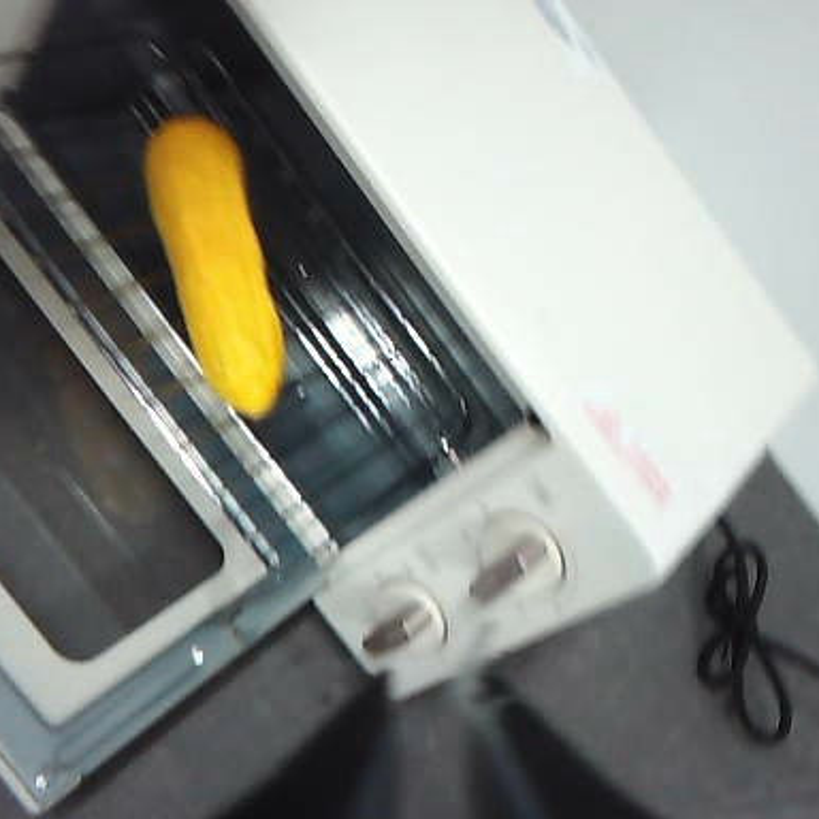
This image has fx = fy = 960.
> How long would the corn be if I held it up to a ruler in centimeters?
around 12.9 cm
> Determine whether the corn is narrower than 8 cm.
yes
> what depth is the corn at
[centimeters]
around 39.3 cm
